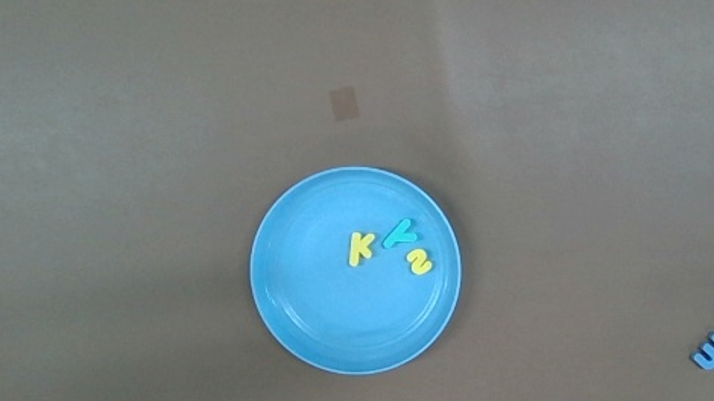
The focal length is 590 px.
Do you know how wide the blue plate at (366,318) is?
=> 19.7 cm.
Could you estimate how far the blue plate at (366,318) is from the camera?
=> 57.5 cm.
